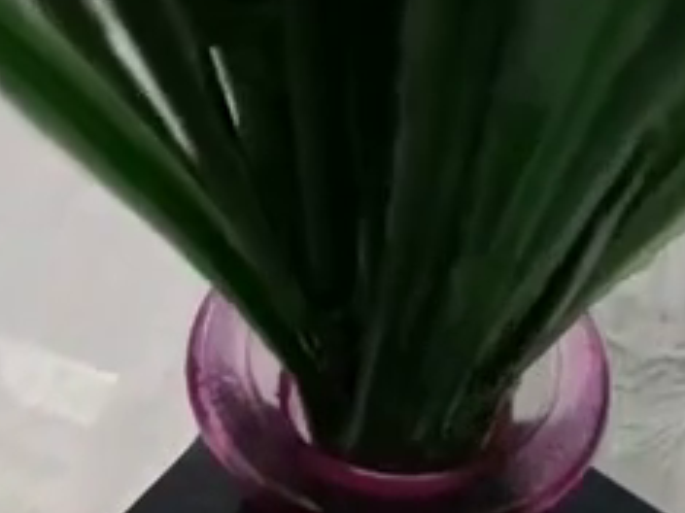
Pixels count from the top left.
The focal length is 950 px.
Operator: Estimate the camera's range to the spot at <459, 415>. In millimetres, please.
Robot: 77 millimetres
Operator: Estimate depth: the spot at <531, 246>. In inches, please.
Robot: 2.6 inches
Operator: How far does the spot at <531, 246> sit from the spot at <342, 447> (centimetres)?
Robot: 2.6 centimetres
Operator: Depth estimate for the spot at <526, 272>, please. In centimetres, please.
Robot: 6.7 centimetres
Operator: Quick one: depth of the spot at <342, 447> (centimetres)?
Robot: 8.1 centimetres
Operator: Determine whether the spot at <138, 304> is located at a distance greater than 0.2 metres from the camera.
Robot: Yes
